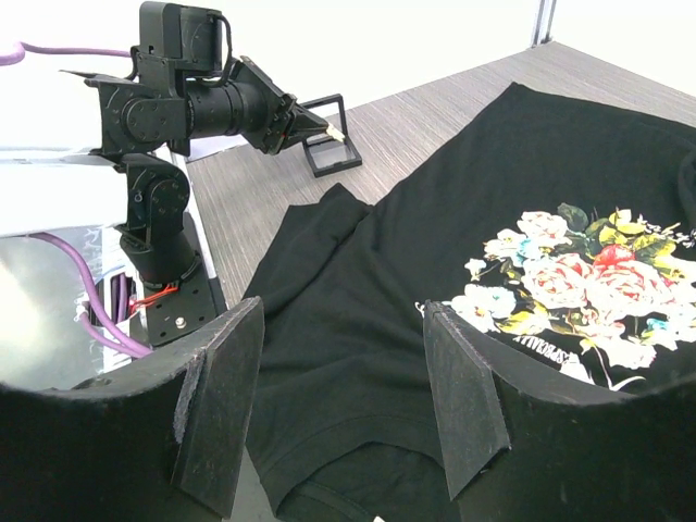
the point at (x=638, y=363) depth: 33.8 cm
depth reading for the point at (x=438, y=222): 48.8 cm
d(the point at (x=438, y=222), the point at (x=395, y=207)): 5.7 cm
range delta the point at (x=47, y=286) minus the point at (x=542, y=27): -30.8 cm
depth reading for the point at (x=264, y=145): 50.6 cm
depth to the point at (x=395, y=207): 51.4 cm
